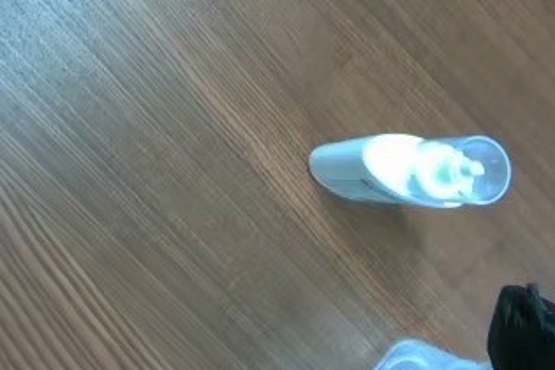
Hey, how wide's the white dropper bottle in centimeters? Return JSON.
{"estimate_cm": 3.3}
